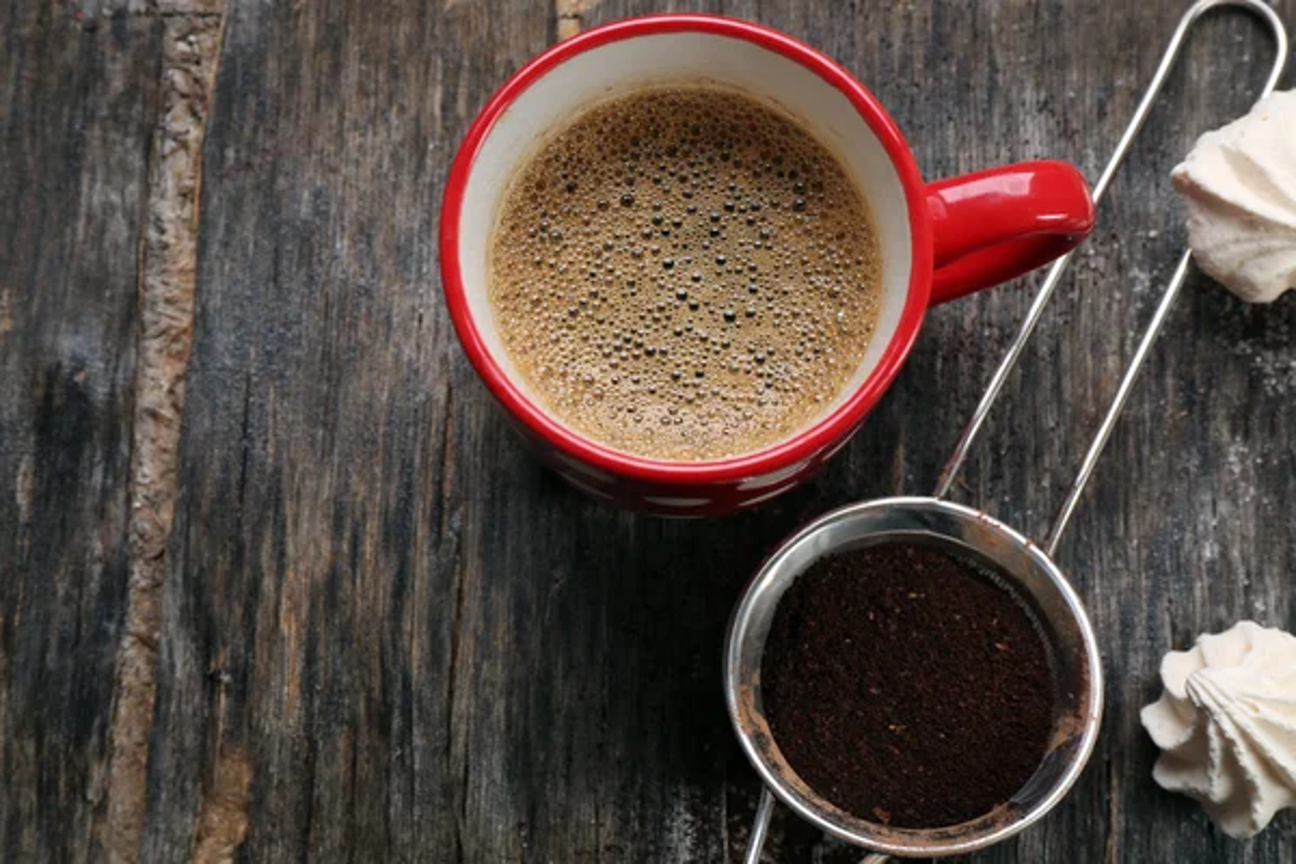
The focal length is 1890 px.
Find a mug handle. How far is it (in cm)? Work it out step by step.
Position in the image: (1003, 223)
Edges: (934, 258), (1087, 184)
Apparent size = sqrt((1087 - 934)^2 + (258 - 184)^2) = 170 px
Physical size ≈ 3.0 cm
Depth = focal length * physical size / apparent size = 1890 * 3.0 / 170 = 33.4 cm
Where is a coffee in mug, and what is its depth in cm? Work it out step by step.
Position in the image: (685, 275)
Edges: (495, 236), (875, 314)
Apparent size = sqrt((875 - 495)^2 + (314 - 236)^2) = 388 px
Physical size ≈ 7.4 cm
Depth = focal length * physical size / apparent size = 1890 * 7.4 / 388 = 36.0 cm
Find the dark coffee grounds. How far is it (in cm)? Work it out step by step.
Position in the image: (906, 685)
Edges: (783, 597), (1031, 774)
Apparent size = sqrt((1031 - 783)^2 + (774 - 597)^2) = 305 px
Physical size ≈ 6.2 cm
Depth = focal length * physical size / apparent size = 1890 * 6.2 / 305 = 38.4 cm
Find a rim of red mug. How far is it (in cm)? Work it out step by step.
Position in the image: (757, 456)
Edges: (441, 223), (929, 292)
Apparent size = sqrt((929 - 441)^2 + (292 - 223)^2) = 493 px
Physical size ≈ 8.5 cm
Depth = focal length * physical size / apparent size = 1890 * 8.5 / 493 = 32.6 cm
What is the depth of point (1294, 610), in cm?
39.6
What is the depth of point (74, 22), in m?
0.41
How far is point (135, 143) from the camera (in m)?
0.41
